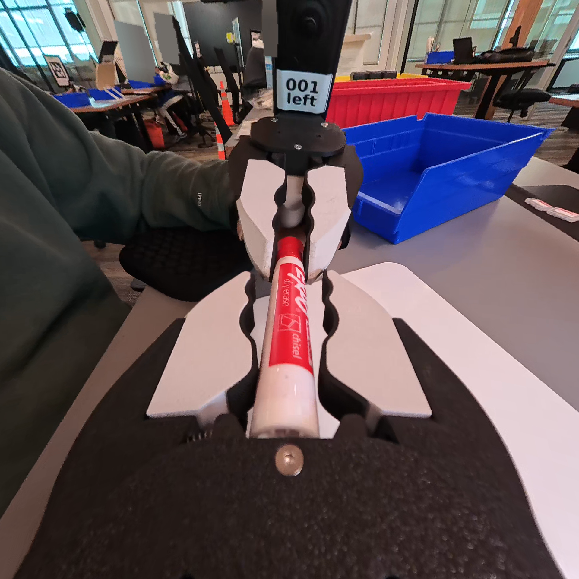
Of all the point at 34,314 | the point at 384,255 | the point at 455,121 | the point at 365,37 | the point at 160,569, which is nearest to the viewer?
the point at 160,569

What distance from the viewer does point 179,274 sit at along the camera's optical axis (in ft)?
0.91

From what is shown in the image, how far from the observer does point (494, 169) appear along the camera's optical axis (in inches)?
13.23

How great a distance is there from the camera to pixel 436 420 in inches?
2.37

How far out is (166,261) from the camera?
0.976 feet

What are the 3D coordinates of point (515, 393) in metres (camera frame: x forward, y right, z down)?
(0.183, 0.170, 0.079)

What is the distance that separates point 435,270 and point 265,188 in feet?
0.79

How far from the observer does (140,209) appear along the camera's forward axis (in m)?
0.33

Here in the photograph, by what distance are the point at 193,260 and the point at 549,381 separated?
0.35 metres

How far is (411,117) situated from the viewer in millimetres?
467

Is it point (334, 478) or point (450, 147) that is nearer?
point (334, 478)

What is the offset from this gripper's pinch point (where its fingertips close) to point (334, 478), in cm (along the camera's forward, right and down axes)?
(-9.7, 0.9, 4.5)

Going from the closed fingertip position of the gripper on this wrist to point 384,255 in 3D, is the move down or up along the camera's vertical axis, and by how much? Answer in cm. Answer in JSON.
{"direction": "up", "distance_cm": 3.6}

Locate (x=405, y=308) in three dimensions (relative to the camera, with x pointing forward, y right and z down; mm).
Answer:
(250, 119, 19)

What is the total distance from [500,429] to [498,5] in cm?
735.8

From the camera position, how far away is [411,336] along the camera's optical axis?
0.09 meters

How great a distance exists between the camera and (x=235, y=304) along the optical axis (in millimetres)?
101

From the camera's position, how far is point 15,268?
0.20 m

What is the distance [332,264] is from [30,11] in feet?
25.12

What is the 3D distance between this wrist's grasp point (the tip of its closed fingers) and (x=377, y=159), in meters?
0.45

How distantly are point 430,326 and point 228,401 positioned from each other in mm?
224

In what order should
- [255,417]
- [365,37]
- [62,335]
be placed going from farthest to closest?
[365,37] > [62,335] > [255,417]

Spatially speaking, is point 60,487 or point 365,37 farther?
point 365,37

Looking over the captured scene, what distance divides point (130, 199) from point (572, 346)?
500 millimetres

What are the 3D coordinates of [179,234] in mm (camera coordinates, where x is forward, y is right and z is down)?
(346, -157, -79)

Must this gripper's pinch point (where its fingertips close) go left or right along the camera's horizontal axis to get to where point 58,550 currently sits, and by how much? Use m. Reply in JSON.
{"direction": "left", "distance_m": 0.039}

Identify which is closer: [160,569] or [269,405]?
[160,569]
